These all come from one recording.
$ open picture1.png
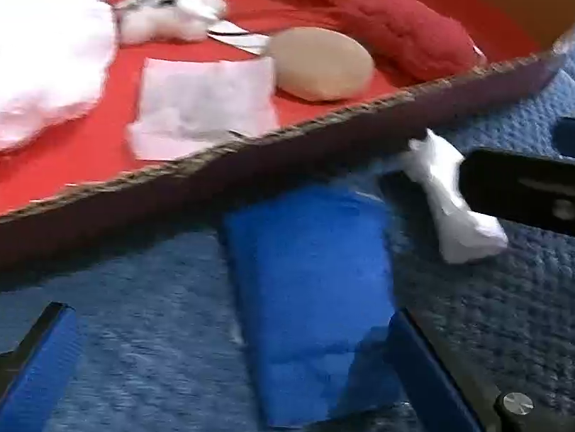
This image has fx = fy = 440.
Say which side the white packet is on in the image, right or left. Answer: Right
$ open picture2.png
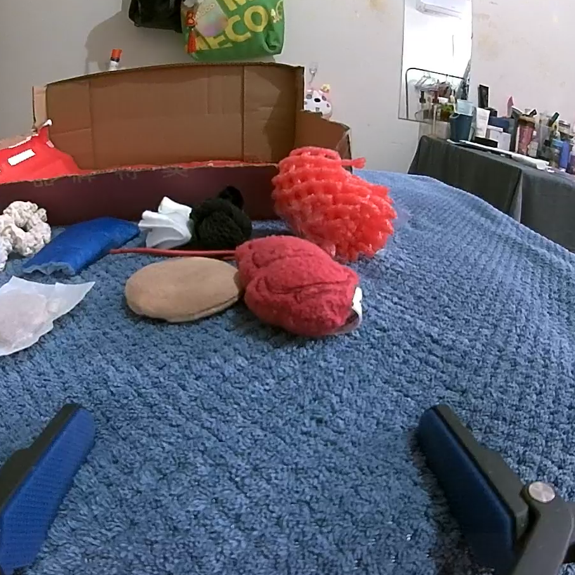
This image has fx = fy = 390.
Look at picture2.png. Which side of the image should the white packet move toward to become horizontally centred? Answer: Right
